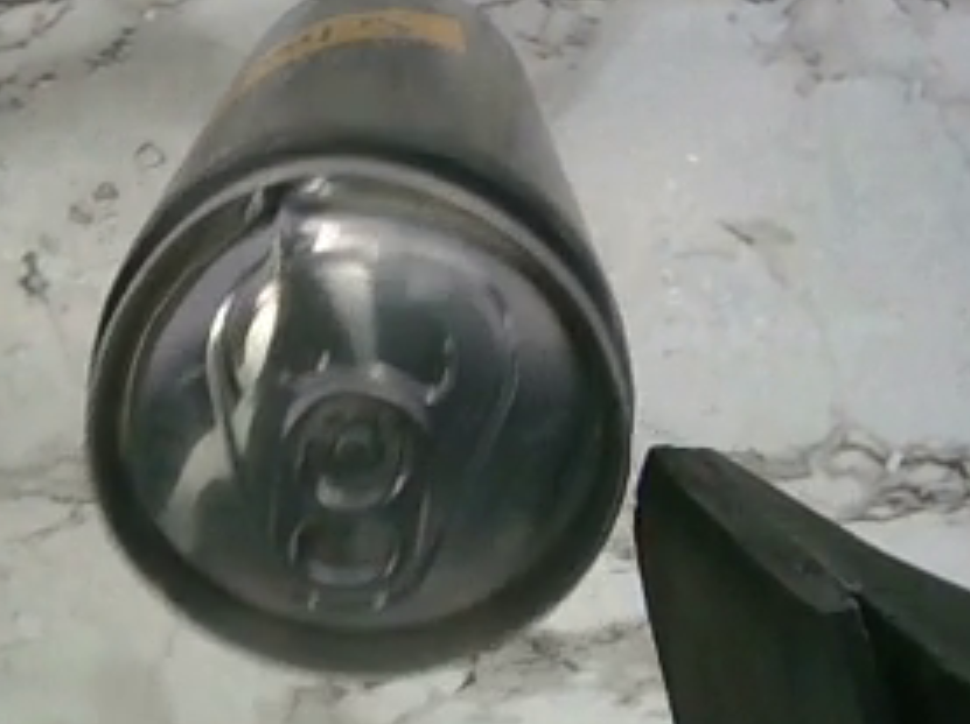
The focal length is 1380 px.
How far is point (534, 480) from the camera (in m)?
0.135
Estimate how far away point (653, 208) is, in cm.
27.7
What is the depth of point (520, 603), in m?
0.140
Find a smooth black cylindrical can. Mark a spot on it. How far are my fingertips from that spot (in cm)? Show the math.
Where the fingertips would meet: at (265, 469), depth ≈ 14.9 cm
Smooth black cylindrical can: at (365, 379), depth ≈ 12.9 cm
Ahead = object depth − fingertip depth = 12.9 − 14.9 = -2.0 cm
Right of the fingertips ≈ 1.0 cm
Down from the fingertips ≈ -1.1 cm
Total distance = √(ahead² + right² + down²) = √((-2.0)² + 1.0² + (-1.1)²) = 2.5 cm
